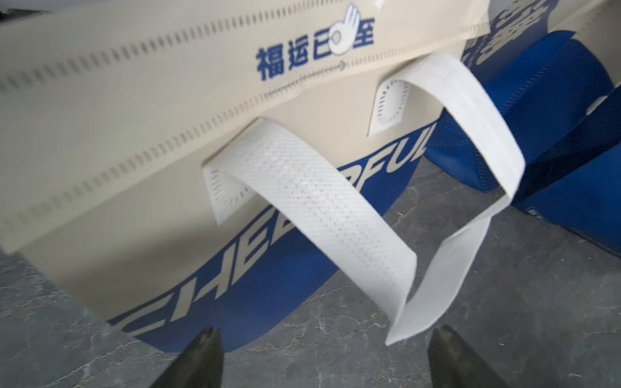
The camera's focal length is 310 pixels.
Work out how far the point at (261, 288) is from the camera's viewpoint. In cm, please.
about 17.8 centimeters
Is the point at (39, 201) more distant from the camera than 3.2 centimeters? (Y/N)
Y
How much distance separates the camera from the point at (35, 164)? In cm, please.
about 6.5 centimeters
What's the camera's distance to the point at (166, 299)? In cm, please.
about 12.2 centimeters
Tell me: the point at (40, 244) or the point at (375, 26), which is nearer the camera?
the point at (40, 244)
depth from camera for the point at (236, 357)
In cm, please.
about 28.6 centimeters
